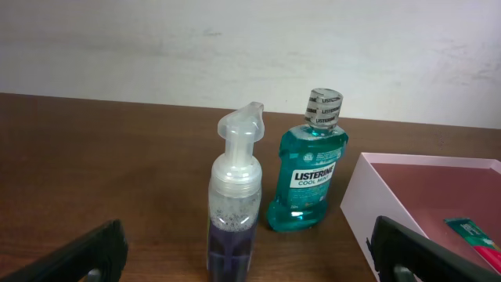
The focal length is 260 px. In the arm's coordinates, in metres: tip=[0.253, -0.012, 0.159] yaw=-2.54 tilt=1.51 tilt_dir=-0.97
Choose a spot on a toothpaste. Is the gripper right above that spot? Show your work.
Toothpaste: at (463, 225)
Where the gripper would land: below the picture
Offset right in the picture ≈ 0.302 m
Offset up in the picture ≈ 0.173 m
Picture right, in the arm's axes = (cos(yaw), sin(yaw)) = (cos(-2.54), sin(-2.54)) = (-0.824, -0.566)
Picture up, in the arm's axes = (-sin(yaw), cos(yaw)) = (0.566, -0.824)
Move = offset right × picture right + offset up × picture up = 0.302 × (-0.824, -0.566) + 0.173 × (0.566, -0.824) = (-0.151, -0.313) m
Target = tip + move = (0.253, -0.012) + (-0.151, -0.313) = (0.102, -0.325) m
Distance to move = √((-0.151)² + (-0.313)²) = 0.348 m
Lined up (within 0.02 m)? 0.348 ≥ 0.02, so no
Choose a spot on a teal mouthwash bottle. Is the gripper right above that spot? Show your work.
Teal mouthwash bottle: at (314, 141)
Where the gripper would land: below the picture
Offset right in the picture ≈ 0.066 m
Offset up in the picture ≈ 0.149 m
Picture right, in the arm's axes = (cos(yaw), sin(yaw)) = (cos(-2.54), sin(-2.54)) = (-0.824, -0.566)
Picture up, in the arm's axes = (-sin(yaw), cos(yaw)) = (0.566, -0.824)
Move = offset right × picture right + offset up × picture up = 0.066 × (-0.824, -0.566) + 0.149 × (0.566, -0.824) = (0.030, -0.160) m
Target = tip + move = (0.253, -0.012) + (0.030, -0.160) = (0.283, -0.172) m
Distance to move = √(0.030² + (-0.160)²) = 0.163 m
Lined up (within 0.02 m)? 0.163 ≥ 0.02, so no
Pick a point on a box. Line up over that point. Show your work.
Box: at (421, 190)
Where the gripper would land: below the picture
Offset right in the picture ≈ 0.250 m
Offset up in the picture ≈ 0.205 m
Picture right, in the arm's axes = (cos(yaw), sin(yaw)) = (cos(-2.54), sin(-2.54)) = (-0.824, -0.566)
Picture up, in the arm's axes = (-sin(yaw), cos(yaw)) = (0.566, -0.824)
Move = offset right × picture right + offset up × picture up = 0.250 × (-0.824, -0.566) + 0.205 × (0.566, -0.824) = (-0.090, -0.310) m
Target = tip + move = (0.253, -0.012) + (-0.090, -0.310) = (0.163, -0.322) m
Distance to move = √((-0.090)² + (-0.310)²) = 0.323 m
Lined up before the move (within 0.02 m)? 0.323 ≥ 0.02, so no
